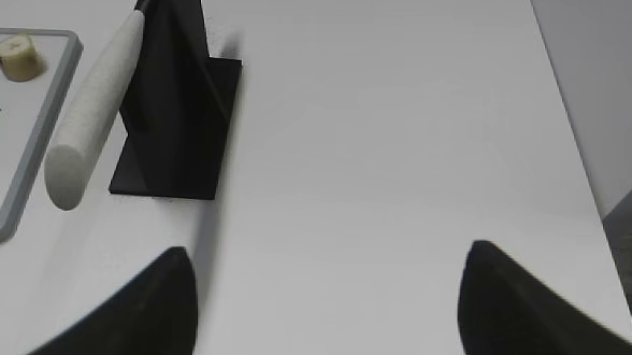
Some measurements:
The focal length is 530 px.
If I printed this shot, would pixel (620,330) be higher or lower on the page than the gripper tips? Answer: lower
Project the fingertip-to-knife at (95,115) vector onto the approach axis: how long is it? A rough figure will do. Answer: about 15 cm
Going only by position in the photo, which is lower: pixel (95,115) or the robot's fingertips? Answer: the robot's fingertips
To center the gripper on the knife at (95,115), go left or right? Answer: left
